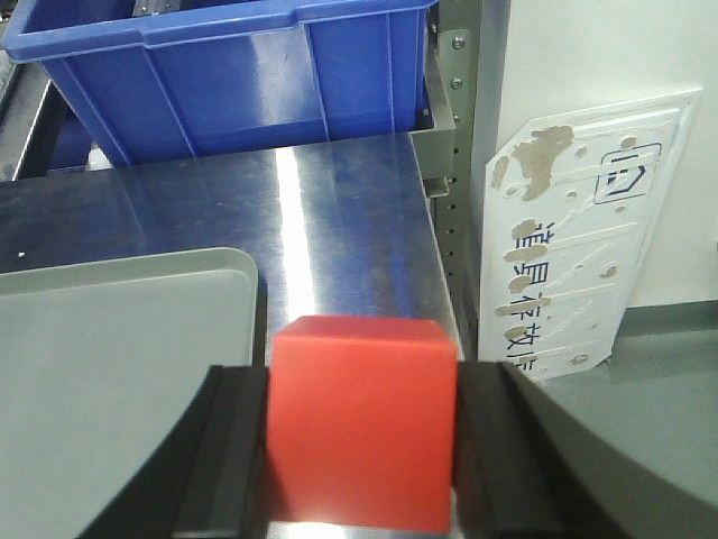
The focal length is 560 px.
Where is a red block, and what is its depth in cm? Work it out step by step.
Location: (361, 432)
Endpoints: (267, 418), (453, 427)
Span in the image = √((453 - 267)² + (427 - 418)²) = 186 px
Physical span ≈ 3.2 cm
Depth = focal length × physical span / span in the image = 560 × 3.2 / 186 = 9.6 cm
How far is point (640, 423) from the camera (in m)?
1.105
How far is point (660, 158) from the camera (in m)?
0.843
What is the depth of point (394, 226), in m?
0.447
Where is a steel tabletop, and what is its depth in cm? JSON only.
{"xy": [338, 213], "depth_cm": 46.3}
